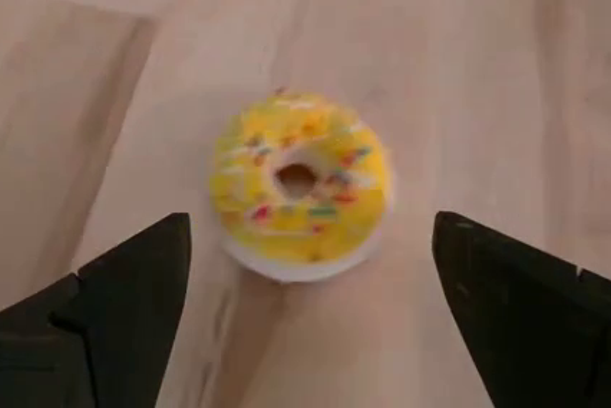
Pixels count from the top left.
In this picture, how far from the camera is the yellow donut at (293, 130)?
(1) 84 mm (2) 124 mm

2

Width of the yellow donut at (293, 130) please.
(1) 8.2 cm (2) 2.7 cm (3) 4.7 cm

3

